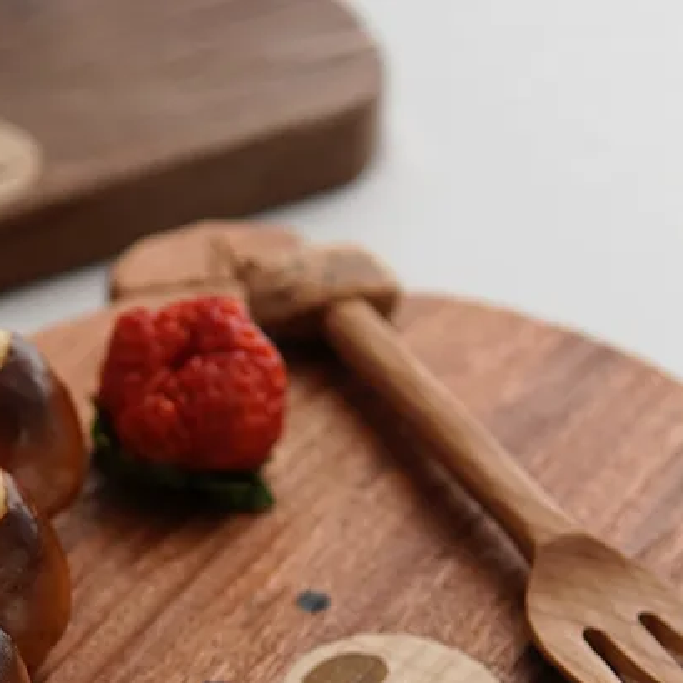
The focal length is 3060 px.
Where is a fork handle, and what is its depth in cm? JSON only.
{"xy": [443, 423], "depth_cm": 58.2}
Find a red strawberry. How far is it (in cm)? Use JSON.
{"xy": [194, 386], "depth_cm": 55.9}
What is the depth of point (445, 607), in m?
0.55
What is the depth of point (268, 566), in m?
0.56
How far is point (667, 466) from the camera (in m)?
0.58
